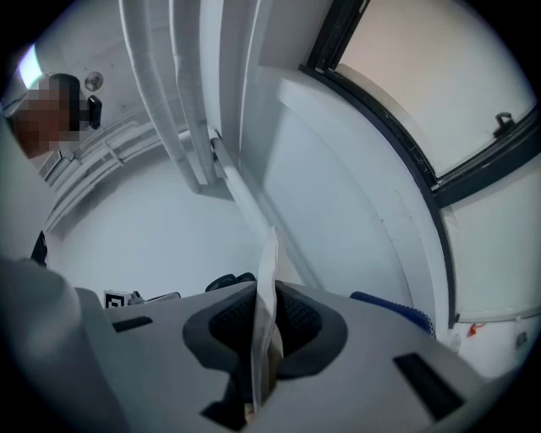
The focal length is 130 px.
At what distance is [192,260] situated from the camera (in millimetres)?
1044

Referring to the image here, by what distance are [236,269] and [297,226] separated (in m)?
0.703

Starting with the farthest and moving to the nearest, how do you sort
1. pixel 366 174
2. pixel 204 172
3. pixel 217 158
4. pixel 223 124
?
pixel 204 172 → pixel 217 158 → pixel 223 124 → pixel 366 174

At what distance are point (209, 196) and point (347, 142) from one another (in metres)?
1.282

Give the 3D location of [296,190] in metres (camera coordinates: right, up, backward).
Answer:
(0.134, 0.145, -0.653)

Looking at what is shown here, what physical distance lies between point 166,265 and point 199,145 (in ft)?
3.582

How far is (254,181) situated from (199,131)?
0.581 metres

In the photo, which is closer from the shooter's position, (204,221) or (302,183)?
(302,183)

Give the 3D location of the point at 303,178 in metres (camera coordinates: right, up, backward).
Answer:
(0.149, 0.186, -0.564)

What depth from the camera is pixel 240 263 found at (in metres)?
1.124

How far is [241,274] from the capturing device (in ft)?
3.587

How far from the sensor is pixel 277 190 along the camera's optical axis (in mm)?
824

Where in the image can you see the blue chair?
[398, 306]

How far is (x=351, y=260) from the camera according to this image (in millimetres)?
515

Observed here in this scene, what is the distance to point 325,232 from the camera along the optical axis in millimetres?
596

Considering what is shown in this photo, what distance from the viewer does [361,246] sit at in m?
0.438

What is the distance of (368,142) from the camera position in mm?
288

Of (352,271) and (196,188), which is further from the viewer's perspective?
(196,188)
